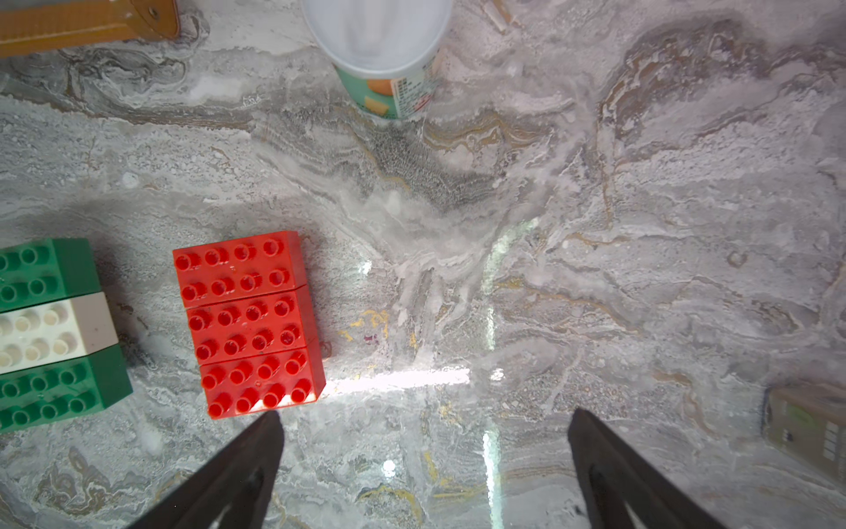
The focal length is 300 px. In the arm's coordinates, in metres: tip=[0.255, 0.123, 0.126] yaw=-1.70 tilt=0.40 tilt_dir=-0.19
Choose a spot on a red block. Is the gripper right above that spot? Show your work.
Red block: pixel (248, 267)
Going straight down, the gripper lands at: (421, 325)
Gap right in the picture ~ -0.099 m
Gap up in the picture ~ 0.041 m
Picture right, in the arm's axes = (cos(yaw), sin(yaw)) = (cos(-1.70), sin(-1.70)) = (-0.129, -0.992)
Picture up, in the arm's axes = (-sin(yaw), cos(yaw)) = (0.992, -0.129)
Move = gap right * picture right + gap up * picture up = -0.099 * (-0.129, -0.992) + 0.041 * (0.992, -0.129) = (0.053, 0.093) m
New position = tip + move = (0.255, 0.123) + (0.053, 0.093) = (0.308, 0.216) m
Distance to move = sqrt(0.053**2 + 0.093**2) = 0.107 m
Lined up (within 0.02 m)? 0.107 >= 0.02, so no
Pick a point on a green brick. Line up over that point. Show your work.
Green brick: pixel (72, 388)
Going straight down, the gripper lands at: (421, 325)
Gap right in the picture ~ -0.203 m
Gap up in the picture ~ -0.025 m
Picture right, in the arm's axes = (cos(yaw), sin(yaw)) = (cos(-1.70), sin(-1.70)) = (-0.129, -0.992)
Picture up, in the arm's axes = (-sin(yaw), cos(yaw)) = (0.992, -0.129)
Move = gap right * picture right + gap up * picture up = -0.203 * (-0.129, -0.992) + (-0.025) * (0.992, -0.129) = (0.001, 0.205) m
New position = tip + move = (0.255, 0.123) + (0.001, 0.205) = (0.256, 0.328) m
Distance to move = sqrt(0.001**2 + 0.205**2) = 0.205 m
Already lined up (within 0.02 m)? 0.205 >= 0.02, so no
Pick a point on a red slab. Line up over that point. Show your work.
Red slab: pixel (262, 324)
Going straight down, the gripper lands at: (421, 325)
Gap right in the picture ~ -0.093 m
Gap up in the picture ~ 0.010 m
Picture right, in the arm's axes = (cos(yaw), sin(yaw)) = (cos(-1.70), sin(-1.70)) = (-0.129, -0.992)
Picture up, in the arm's axes = (-sin(yaw), cos(yaw)) = (0.992, -0.129)
Move = gap right * picture right + gap up * picture up = -0.093 * (-0.129, -0.992) + 0.010 * (0.992, -0.129) = (0.022, 0.091) m
New position = tip + move = (0.255, 0.123) + (0.022, 0.091) = (0.277, 0.214) m
Distance to move = sqrt(0.022**2 + 0.091**2) = 0.094 m
Already lined up (within 0.02 m)? 0.094 >= 0.02, so no
